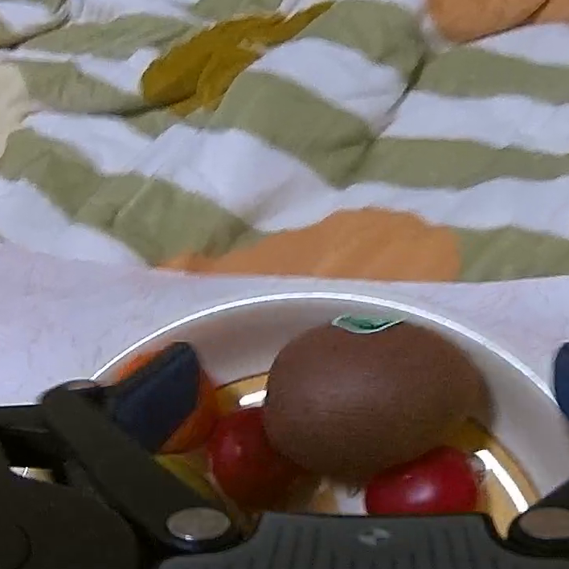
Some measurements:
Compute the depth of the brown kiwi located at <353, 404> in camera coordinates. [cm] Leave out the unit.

15.8

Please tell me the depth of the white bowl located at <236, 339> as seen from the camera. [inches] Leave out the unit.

7.9

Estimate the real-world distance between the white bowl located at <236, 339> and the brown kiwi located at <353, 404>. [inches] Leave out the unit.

2.4

